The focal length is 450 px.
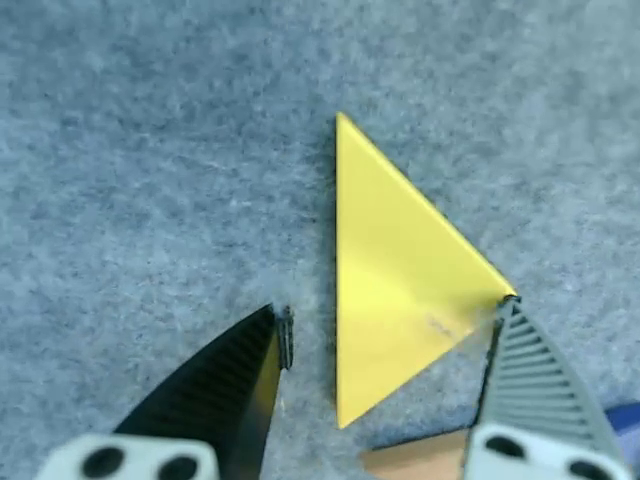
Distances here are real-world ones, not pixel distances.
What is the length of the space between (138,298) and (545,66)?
0.388 feet

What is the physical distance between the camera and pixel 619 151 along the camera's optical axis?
0.352 ft

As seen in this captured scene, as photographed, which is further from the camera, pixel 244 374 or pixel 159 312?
pixel 159 312

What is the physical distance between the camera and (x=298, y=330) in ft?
0.430

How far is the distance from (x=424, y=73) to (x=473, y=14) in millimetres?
15

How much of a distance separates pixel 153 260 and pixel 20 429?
8.4cm

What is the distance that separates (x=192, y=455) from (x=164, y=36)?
8.4 cm

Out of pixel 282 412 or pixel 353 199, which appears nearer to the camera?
pixel 353 199

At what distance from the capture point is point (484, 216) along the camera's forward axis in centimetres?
11.5

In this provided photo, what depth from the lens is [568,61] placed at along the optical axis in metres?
0.099

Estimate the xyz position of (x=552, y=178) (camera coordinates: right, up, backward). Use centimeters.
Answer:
(5.7, 1.5, -11.1)

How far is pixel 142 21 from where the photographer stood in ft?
0.321

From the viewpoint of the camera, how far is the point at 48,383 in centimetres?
14.2

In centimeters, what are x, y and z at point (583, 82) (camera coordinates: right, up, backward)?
(5.9, 3.5, -10.1)

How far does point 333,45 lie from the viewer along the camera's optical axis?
9.9cm

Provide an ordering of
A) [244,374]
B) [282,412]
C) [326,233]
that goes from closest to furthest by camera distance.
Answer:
[244,374], [326,233], [282,412]

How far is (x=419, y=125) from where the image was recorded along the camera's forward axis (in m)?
0.106
